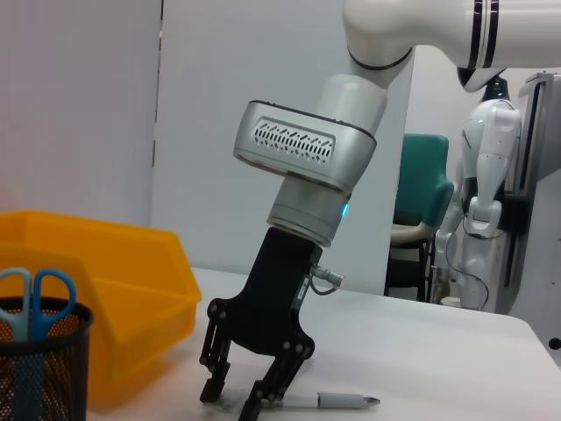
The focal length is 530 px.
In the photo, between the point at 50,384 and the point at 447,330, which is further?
the point at 447,330

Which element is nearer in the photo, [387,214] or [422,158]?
[387,214]

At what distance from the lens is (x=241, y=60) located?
82.9 cm

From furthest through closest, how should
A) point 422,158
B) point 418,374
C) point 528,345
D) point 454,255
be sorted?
point 454,255
point 422,158
point 528,345
point 418,374

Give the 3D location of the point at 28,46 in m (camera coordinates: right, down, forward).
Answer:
(-0.259, -0.175, 0.568)

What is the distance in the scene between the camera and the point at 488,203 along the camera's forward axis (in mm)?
1800

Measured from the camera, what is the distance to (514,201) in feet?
6.362

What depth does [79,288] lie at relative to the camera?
402mm

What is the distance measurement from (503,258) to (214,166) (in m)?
1.470

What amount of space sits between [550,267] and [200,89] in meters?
1.599

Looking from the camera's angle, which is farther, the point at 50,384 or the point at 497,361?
the point at 497,361

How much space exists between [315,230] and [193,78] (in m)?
0.527

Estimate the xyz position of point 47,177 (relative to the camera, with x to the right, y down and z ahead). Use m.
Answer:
(-0.263, -0.041, 0.626)

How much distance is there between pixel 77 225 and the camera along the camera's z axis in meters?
0.551

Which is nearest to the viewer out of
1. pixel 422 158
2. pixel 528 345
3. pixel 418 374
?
pixel 418 374

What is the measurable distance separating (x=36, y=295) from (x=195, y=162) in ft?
1.781

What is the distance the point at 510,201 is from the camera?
1.946 m

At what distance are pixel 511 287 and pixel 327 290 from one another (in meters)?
1.440

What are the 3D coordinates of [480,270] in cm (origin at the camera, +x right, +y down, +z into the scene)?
(71.7, 20.2, 186.7)

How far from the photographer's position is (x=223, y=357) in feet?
1.412

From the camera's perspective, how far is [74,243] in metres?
0.553

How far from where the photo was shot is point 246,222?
0.862 metres

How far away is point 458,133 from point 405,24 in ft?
6.866
